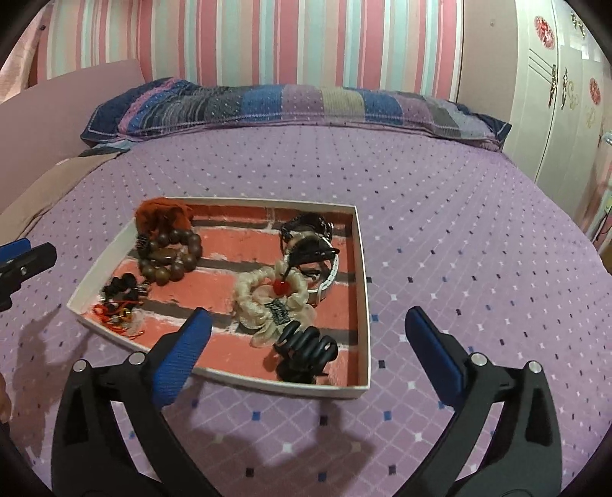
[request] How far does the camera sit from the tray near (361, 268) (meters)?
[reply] 0.239 m
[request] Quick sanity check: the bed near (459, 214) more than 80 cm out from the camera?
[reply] no
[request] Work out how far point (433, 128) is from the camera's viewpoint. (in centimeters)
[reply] 84.6 cm
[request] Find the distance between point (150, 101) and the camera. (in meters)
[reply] 0.888 m
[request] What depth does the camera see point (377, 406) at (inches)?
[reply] 6.2 in
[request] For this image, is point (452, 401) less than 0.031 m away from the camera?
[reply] no
